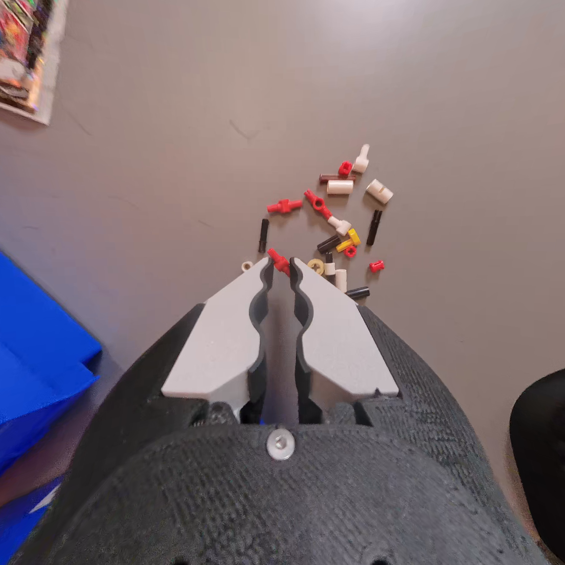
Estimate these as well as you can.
is the point at (x=296, y=387) nearer to camera compared to the grey worktop @ (x=183, y=153)
nope
Depth reading at the point at (x=499, y=176)? Measure in centimetres.
Approximately 15.8 cm.
From where the camera stands, is the point at (x=420, y=460) or the point at (x=149, y=165) closer?
Should be the point at (x=420, y=460).
Camera-to-point at (x=563, y=307) range? Measure in centimetres.
17.1 cm from the camera.
How much distance separates the camera from the point at (x=57, y=171)? Measure in centimetres.
16.8 cm.
Less than 20 cm between the lens and the point at (x=26, y=390)?
yep
How much distance lies between the point at (x=296, y=387) and the grey worktop @ (x=183, y=153), point to point? Measure in centimetres.
Around 19.2 cm.
